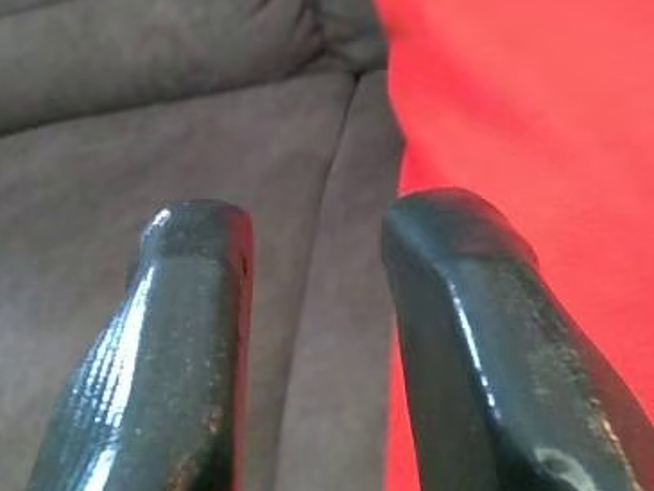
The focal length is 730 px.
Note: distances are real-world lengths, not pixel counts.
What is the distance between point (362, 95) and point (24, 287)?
1.065 feet

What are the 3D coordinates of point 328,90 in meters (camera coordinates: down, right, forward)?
(-0.143, 0.001, 0.661)

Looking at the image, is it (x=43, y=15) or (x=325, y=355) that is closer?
(x=325, y=355)

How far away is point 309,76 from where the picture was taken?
2.246 feet

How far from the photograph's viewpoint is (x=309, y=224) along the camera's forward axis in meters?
0.529

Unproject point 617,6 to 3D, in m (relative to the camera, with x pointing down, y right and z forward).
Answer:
(-0.127, 0.153, 0.387)

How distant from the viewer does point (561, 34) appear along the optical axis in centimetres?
38.8

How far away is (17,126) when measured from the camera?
0.765 metres

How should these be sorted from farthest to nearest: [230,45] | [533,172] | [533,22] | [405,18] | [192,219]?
[230,45]
[405,18]
[533,22]
[533,172]
[192,219]

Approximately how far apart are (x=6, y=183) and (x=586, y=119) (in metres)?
0.549

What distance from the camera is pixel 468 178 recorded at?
35.5cm

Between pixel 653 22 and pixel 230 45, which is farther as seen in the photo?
pixel 230 45

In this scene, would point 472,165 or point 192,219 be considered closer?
point 192,219

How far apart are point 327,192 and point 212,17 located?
23.3 cm

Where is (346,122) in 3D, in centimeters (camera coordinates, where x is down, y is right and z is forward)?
(-10.5, 1.6, 61.5)

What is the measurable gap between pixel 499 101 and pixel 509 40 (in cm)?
4.8

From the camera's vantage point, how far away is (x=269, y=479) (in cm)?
41.9

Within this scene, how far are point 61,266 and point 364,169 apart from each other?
24.5 centimetres

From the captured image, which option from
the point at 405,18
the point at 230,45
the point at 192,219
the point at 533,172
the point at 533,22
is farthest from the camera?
the point at 230,45

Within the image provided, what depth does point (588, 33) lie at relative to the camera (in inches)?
15.02

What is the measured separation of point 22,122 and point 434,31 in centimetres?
51.1

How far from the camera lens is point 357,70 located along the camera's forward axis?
26.63 inches

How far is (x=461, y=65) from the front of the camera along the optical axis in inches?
16.02
